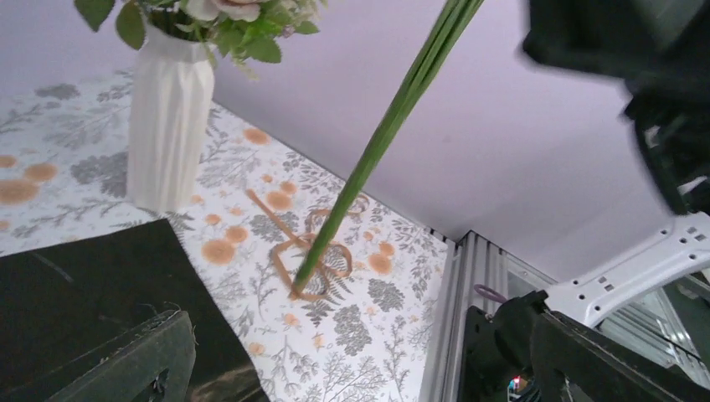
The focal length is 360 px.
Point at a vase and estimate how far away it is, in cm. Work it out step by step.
Position in the image: (173, 73)
Edge pixels: (130, 114), (205, 127)
Span in the image = √((205 - 130)² + (127 - 114)²) = 76 px
Actual span ≈ 8.4 cm
Depth = focal length × actual span / span in the image = 360 × 8.4 / 76 = 39.8 cm
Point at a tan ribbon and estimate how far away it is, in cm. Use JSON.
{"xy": [301, 240], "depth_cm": 55.4}
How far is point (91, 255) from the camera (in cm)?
40.3
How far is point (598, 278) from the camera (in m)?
0.41
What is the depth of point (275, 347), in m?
0.42
